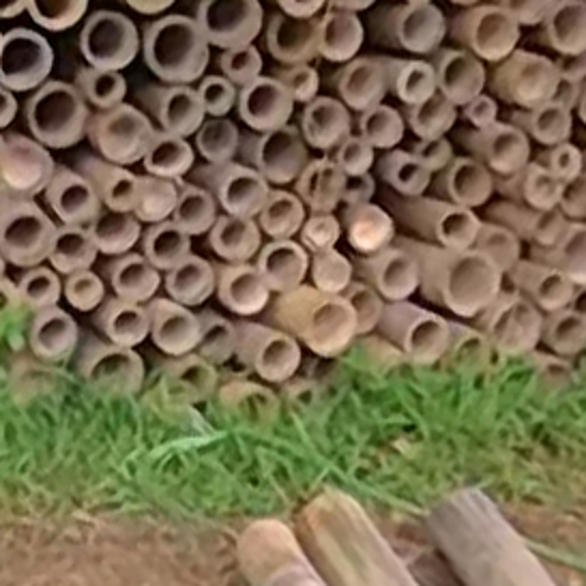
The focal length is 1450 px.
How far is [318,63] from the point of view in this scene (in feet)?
6.603

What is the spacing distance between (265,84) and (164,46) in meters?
0.153

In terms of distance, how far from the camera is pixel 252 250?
2070 millimetres

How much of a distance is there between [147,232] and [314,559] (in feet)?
2.323

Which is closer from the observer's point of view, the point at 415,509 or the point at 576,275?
the point at 415,509

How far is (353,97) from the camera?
2.067 meters

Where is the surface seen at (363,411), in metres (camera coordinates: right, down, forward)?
(0.095, 0.160, 1.990)

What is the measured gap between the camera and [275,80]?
2003 millimetres

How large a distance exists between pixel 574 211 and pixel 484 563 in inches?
38.65

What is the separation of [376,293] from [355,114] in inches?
10.58

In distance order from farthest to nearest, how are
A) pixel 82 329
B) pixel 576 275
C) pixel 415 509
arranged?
pixel 576 275 > pixel 82 329 > pixel 415 509

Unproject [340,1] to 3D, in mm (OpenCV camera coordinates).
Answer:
(67, -414, 2048)

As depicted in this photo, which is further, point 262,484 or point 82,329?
point 82,329

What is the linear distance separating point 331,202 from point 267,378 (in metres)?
0.277

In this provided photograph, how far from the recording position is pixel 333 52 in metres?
2.027

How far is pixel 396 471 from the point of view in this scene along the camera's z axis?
179.2 cm

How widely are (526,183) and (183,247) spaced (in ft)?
1.772

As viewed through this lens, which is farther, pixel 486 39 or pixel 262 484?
pixel 486 39

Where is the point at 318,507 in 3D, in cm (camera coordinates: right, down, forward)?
(2.5, 22.0, 150.8)

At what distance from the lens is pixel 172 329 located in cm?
202.7

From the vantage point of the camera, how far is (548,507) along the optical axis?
1.707 meters

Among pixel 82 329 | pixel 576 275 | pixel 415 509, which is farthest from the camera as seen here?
pixel 576 275

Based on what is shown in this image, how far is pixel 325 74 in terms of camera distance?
2.030 meters
